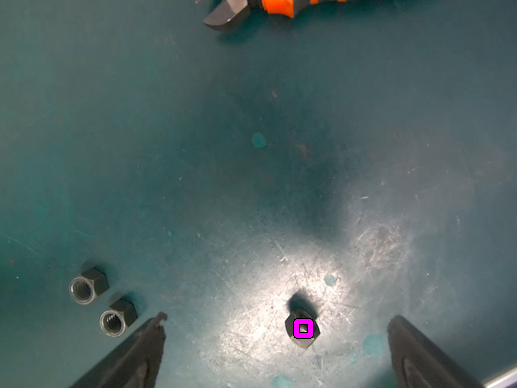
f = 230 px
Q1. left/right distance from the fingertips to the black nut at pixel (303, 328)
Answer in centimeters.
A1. Right: 1.9 centimetres.

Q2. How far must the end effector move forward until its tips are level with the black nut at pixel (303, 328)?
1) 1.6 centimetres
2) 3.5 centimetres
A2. 2) 3.5 centimetres

